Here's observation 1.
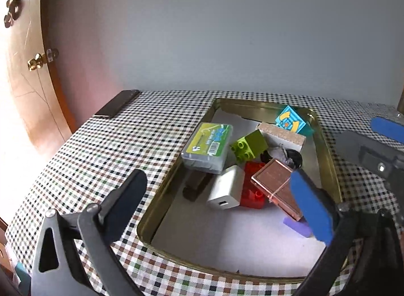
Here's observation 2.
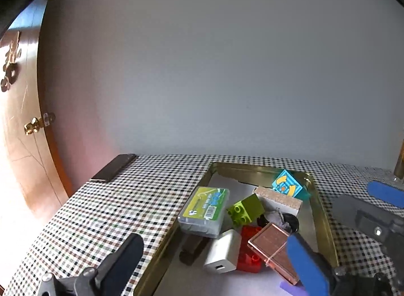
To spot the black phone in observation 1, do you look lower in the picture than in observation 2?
no
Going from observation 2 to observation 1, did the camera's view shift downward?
yes
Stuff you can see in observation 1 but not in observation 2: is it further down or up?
down
